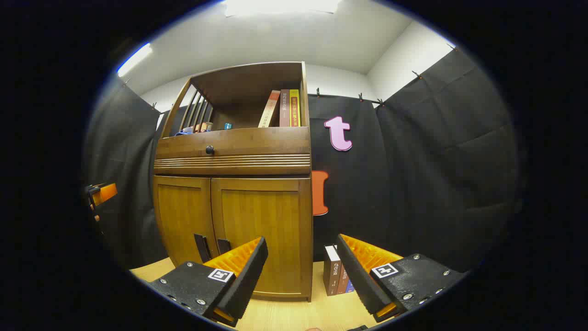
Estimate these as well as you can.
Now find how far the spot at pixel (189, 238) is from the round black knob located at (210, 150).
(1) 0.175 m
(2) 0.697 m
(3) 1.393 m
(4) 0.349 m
4
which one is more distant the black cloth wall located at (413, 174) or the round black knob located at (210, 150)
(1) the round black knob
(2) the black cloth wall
2
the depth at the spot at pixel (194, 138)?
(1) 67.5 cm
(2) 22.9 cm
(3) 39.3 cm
3
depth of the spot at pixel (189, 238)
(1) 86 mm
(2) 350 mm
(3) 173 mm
2
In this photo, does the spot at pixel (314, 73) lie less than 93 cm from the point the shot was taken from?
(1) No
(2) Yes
1
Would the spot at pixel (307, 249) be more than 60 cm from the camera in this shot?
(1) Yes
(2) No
2
